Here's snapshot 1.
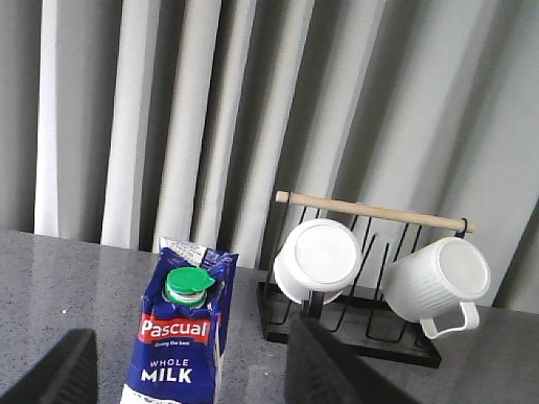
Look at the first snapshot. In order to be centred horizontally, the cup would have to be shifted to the left.
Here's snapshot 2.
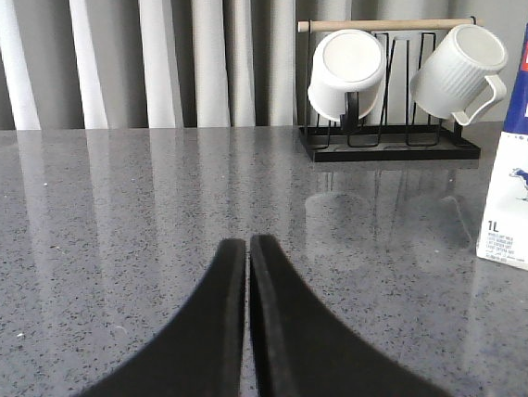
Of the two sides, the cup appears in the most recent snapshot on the right.
